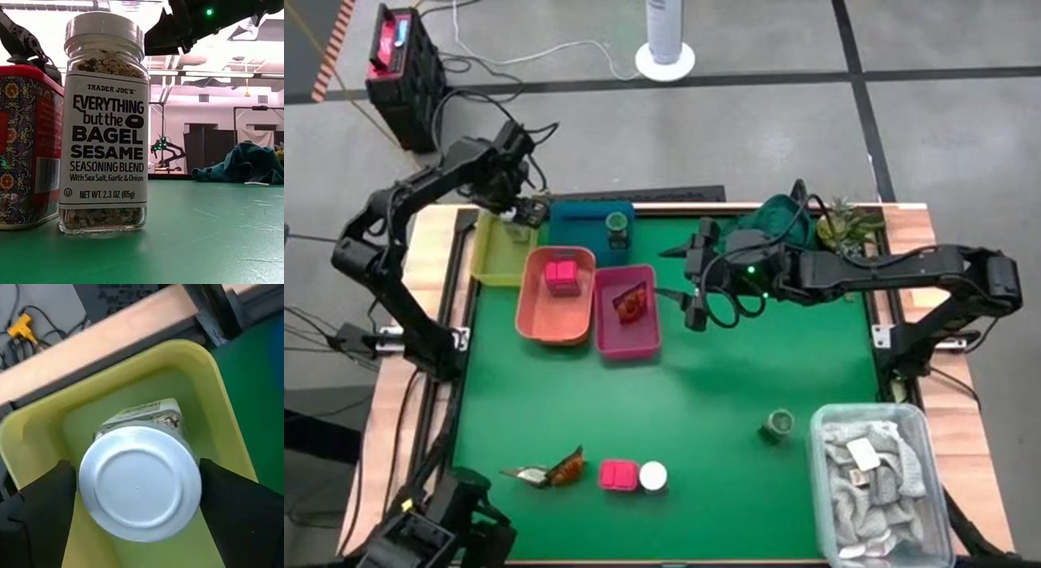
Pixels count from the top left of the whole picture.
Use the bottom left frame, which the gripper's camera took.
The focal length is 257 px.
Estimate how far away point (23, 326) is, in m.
1.029
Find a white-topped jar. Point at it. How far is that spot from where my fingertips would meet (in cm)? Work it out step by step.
Where the fingertips would meet: at (134, 473), depth ~ 11.0 cm
White-topped jar: at (141, 483), depth ~ 8.8 cm
Forward = object depth - fingertip depth = 8.8 - 11.0 = -2.2 cm
Right of the fingertips ~ 0.0 cm
Down from the fingertips ~ 0.0 cm
Distance = sqrt(forward**2 + right**2 + down**2) = sqrt((-2.2)**2 + 0.0**2 + 0.0**2) = 2.2 cm
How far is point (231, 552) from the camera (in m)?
0.080
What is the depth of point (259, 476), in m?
0.182
